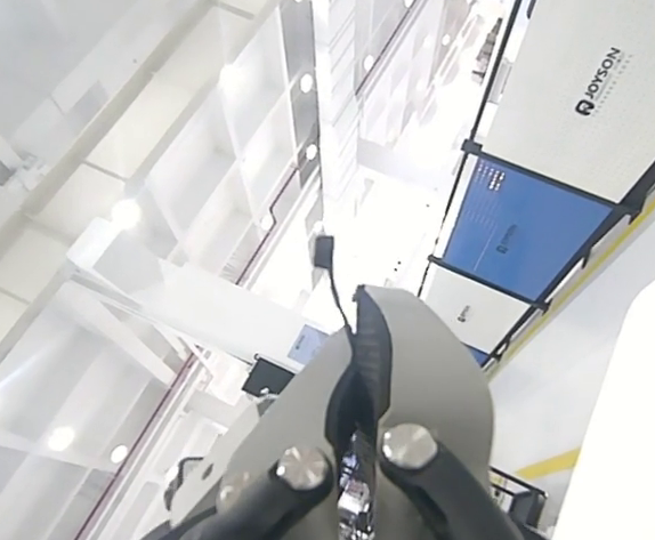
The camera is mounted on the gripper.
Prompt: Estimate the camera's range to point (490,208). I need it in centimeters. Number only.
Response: 303.1

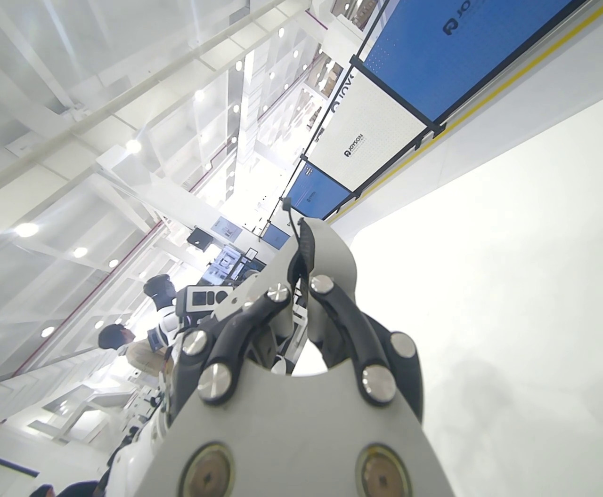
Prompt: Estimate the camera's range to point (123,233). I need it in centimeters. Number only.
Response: 403.9

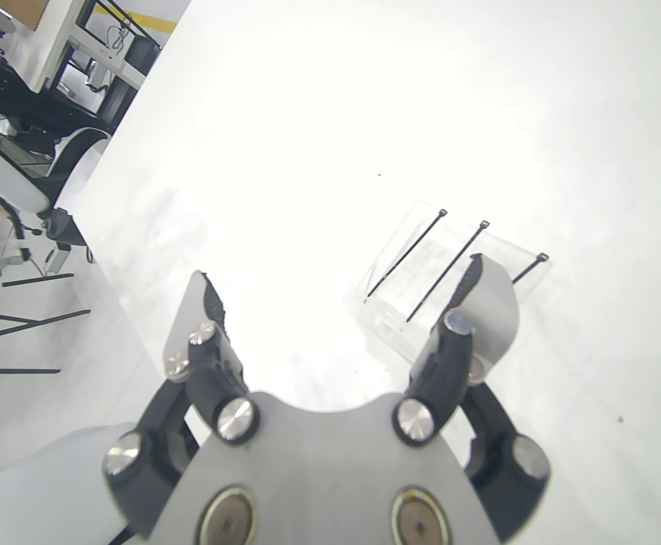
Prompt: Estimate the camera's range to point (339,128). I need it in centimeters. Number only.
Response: 26.4

